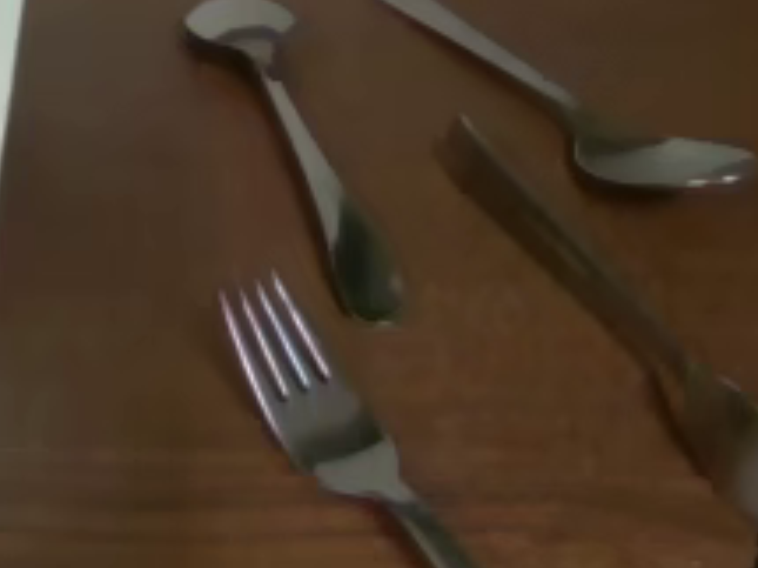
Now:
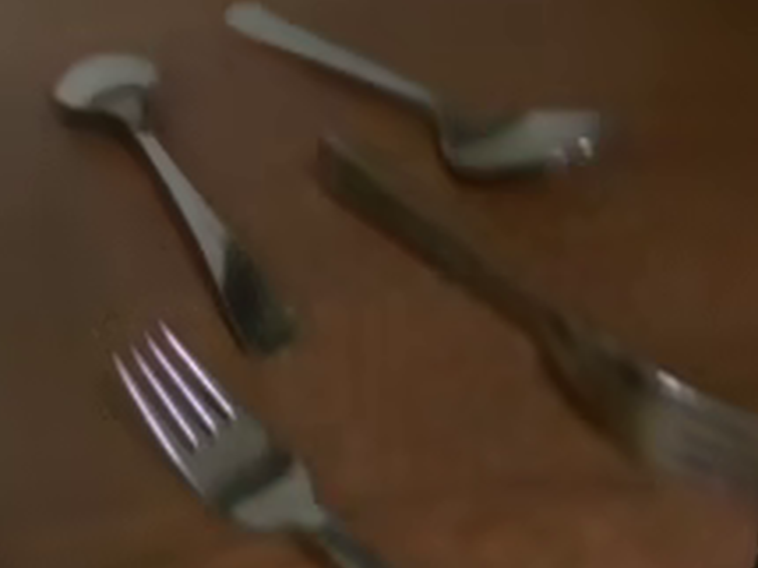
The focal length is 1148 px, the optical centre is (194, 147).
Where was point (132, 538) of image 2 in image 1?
[210, 474]
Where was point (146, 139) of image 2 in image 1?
[273, 85]
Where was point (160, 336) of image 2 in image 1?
[269, 284]
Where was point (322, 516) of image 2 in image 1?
[406, 494]
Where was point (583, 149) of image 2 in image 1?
[724, 184]
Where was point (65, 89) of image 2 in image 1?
[197, 20]
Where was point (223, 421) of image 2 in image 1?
[318, 380]
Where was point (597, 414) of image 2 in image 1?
[699, 451]
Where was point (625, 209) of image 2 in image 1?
[755, 253]
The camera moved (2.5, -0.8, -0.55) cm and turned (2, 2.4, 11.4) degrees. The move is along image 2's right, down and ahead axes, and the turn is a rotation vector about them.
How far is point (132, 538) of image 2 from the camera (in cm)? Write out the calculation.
Match in image 1: (210, 474)
Lens distortion: small
With the camera's turn undone = (210, 474) rotated by (-2, -2.4, -11.4) degrees = (231, 512)
Shift in x = 231 - 132 = 99 px
Pixels from centre = 231 - 194 = 37 px
Depth = (focal length * move right - pixels from centre * move ahead) / shift = (1148 * 2.5 - 37 * (-0.55)) / 99 = (2870 - (-20.35)) / 99 = 2890.35 / 99 = 29.2 cm
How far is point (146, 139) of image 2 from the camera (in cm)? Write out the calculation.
Match in image 1: (273, 85)
Lens distortion: small
With the camera's turn undone = (273, 85) rotated by (-2, -2.4, -11.4) degrees = (215, 115)
Shift in x = 215 - 146 = 69 px
Pixels from centre = 215 - 194 = 21 px
Depth = (focal length * move right - pixels from centre * move ahead) / shift = (1148 * 2.5 - 21 * (-0.55)) / 69 = (2870 - (-11.55)) / 69 = 2881.55 / 69 = 41.8 cm
